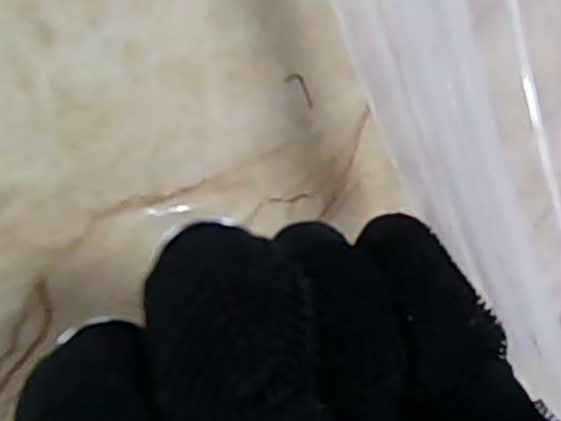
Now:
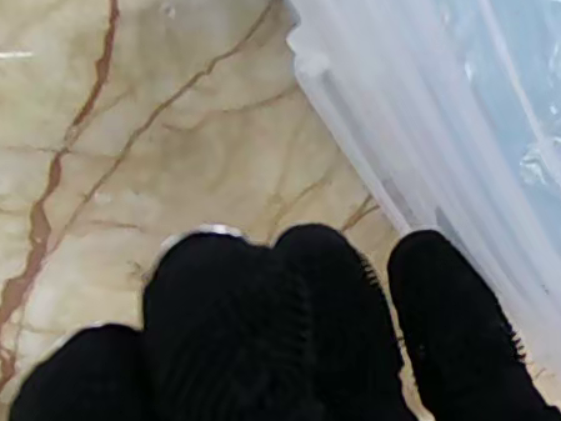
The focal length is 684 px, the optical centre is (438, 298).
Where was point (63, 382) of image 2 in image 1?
on the gripper
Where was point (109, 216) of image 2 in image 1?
out of view
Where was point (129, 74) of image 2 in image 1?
out of view
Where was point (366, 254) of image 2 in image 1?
out of view
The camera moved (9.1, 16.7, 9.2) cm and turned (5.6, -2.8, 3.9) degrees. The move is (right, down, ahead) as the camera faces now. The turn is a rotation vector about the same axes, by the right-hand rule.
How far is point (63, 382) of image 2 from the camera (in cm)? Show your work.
Same point in image 1: it moves with the camera, so can't triangulate
Estimated depth ≈ 8.7 cm
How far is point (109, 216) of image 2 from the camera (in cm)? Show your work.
Same point in image 1: out of view, so can't triangulate
Estimated depth ≈ 15.7 cm
